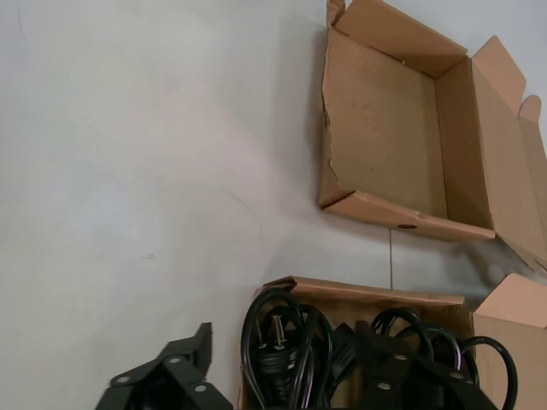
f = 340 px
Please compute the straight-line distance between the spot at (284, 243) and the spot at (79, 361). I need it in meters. 0.174 meters
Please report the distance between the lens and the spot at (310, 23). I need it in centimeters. 39.2 centimeters
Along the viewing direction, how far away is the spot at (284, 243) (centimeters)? 29.9 centimeters
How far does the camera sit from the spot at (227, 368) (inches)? 9.9 inches
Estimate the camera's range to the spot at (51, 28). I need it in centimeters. 27.4 centimeters
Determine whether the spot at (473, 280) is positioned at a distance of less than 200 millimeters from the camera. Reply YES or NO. NO
